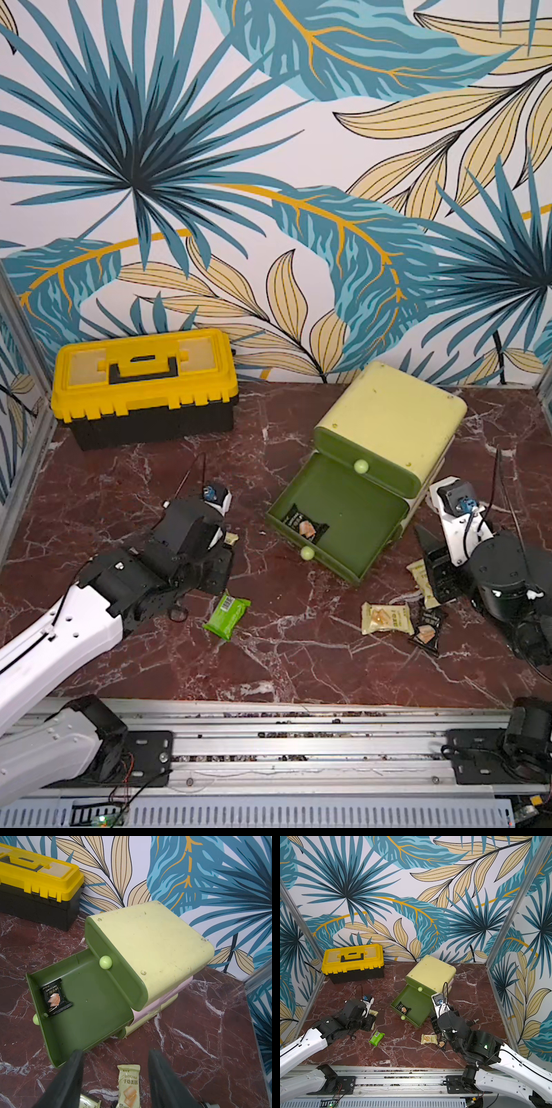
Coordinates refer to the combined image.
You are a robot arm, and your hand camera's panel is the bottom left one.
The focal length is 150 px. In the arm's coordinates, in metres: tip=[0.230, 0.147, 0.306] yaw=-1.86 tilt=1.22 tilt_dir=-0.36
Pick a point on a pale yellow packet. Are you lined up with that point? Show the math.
Pale yellow packet: at (129, 1085)
Spot straight below the gripper: (88, 1101)
Error right in the image ≈ 0.082 m
Error up in the image ≈ 0.026 m
Image right, in the arm's axes = (cos(yaw), sin(yaw)) = (cos(-1.86), sin(-1.86)) = (-0.285, -0.958)
Image up, in the arm's axes = (-sin(yaw), cos(yaw)) = (0.958, -0.285)
Move = error right × image right + error up × image up = 0.082 × (-0.285, -0.958) + 0.026 × (0.958, -0.285) = (0.002, -0.086) m
Target = tip + move = (0.230, 0.147) + (0.002, -0.086) = (0.232, 0.061) m
Distance to move = √(0.002² + (-0.086)²) = 0.086 m
Lined up (within 0.02 m)? 0.086 ≥ 0.02, so no
